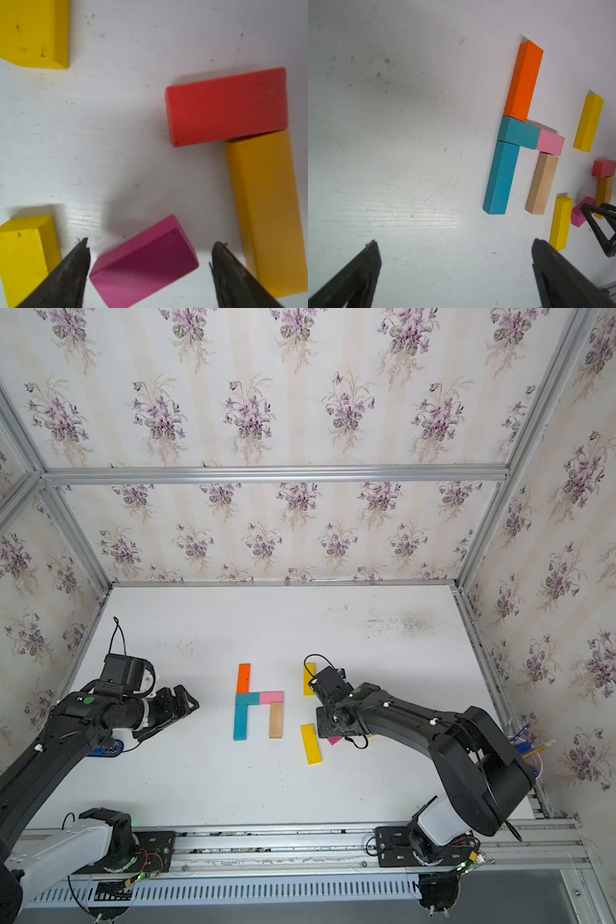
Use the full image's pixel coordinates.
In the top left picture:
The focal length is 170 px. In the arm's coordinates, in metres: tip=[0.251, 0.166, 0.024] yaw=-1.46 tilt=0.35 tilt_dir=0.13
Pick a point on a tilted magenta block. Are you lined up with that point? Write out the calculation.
Tilted magenta block: pixel (144, 263)
Where the gripper would land: (154, 252)
Error right in the picture ~ -0.006 m
Error up in the picture ~ -0.006 m
Picture right, in the arm's axes = (cos(yaw), sin(yaw)) = (cos(-1.46), sin(-1.46)) = (0.111, -0.994)
Picture up, in the arm's axes = (-sin(yaw), cos(yaw)) = (0.994, 0.111)
Move = error right * picture right + error up * picture up = -0.006 * (0.111, -0.994) + (-0.006) * (0.994, 0.111) = (-0.007, 0.005) m
Goal = tip + move = (0.251, 0.166) + (-0.007, 0.005) = (0.244, 0.171) m
Distance to move = sqrt((-0.007)**2 + 0.005**2) = 0.009 m
Lined up (within 0.02 m)? 0.009 < 0.02, so yes
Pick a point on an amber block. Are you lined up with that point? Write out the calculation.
Amber block: pixel (268, 210)
Where the gripper would land: (154, 252)
Error right in the picture ~ 0.063 m
Error up in the picture ~ 0.021 m
Picture right, in the arm's axes = (cos(yaw), sin(yaw)) = (cos(-1.46), sin(-1.46)) = (0.111, -0.994)
Picture up, in the arm's axes = (-sin(yaw), cos(yaw)) = (0.994, 0.111)
Move = error right * picture right + error up * picture up = 0.063 * (0.111, -0.994) + 0.021 * (0.994, 0.111) = (0.028, -0.060) m
Goal = tip + move = (0.251, 0.166) + (0.028, -0.060) = (0.279, 0.106) m
Distance to move = sqrt(0.028**2 + (-0.060)**2) = 0.066 m
Lined up (within 0.02 m)? 0.066 >= 0.02, so no
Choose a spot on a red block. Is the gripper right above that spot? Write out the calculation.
Red block: pixel (226, 106)
Where the gripper would land: (154, 252)
Error right in the picture ~ 0.036 m
Error up in the picture ~ 0.073 m
Picture right, in the arm's axes = (cos(yaw), sin(yaw)) = (cos(-1.46), sin(-1.46)) = (0.111, -0.994)
Picture up, in the arm's axes = (-sin(yaw), cos(yaw)) = (0.994, 0.111)
Move = error right * picture right + error up * picture up = 0.036 * (0.111, -0.994) + 0.073 * (0.994, 0.111) = (0.077, -0.028) m
Goal = tip + move = (0.251, 0.166) + (0.077, -0.028) = (0.328, 0.138) m
Distance to move = sqrt(0.077**2 + (-0.028)**2) = 0.082 m
Lined up (within 0.02 m)? 0.082 >= 0.02, so no
